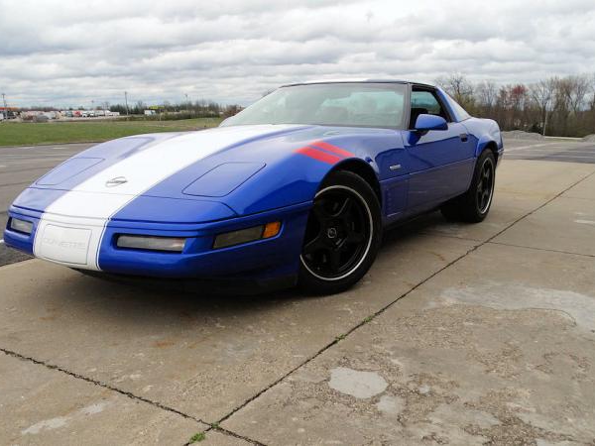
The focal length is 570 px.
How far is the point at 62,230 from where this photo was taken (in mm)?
2616

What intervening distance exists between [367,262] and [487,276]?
82 cm

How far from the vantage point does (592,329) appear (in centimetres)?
268

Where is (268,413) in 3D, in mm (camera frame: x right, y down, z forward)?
(-100, 647, 1917)

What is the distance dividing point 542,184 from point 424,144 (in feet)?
15.8

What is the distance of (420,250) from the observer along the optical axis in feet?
13.5

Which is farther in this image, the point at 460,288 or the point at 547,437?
the point at 460,288

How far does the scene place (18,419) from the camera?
1878mm

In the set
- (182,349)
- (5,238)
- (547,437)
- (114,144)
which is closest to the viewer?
(547,437)

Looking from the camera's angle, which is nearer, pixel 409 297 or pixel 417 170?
pixel 409 297

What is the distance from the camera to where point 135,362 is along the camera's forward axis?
2289 mm

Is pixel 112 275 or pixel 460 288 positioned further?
pixel 460 288

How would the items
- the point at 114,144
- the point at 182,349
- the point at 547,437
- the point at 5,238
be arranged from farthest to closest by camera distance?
the point at 114,144 > the point at 5,238 > the point at 182,349 > the point at 547,437

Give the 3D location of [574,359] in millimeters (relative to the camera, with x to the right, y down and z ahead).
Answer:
(1135, 559, 2368)

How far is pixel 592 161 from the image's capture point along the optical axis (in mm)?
13248

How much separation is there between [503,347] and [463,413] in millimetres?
636

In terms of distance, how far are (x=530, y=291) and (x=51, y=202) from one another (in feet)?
8.58

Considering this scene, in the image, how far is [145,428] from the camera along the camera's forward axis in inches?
71.5

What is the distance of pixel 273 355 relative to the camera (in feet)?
7.75

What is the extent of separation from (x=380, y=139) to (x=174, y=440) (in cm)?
229

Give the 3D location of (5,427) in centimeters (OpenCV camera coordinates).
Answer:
(-96, 67, 183)

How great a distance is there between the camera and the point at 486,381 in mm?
2174

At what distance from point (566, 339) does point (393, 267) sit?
4.14ft
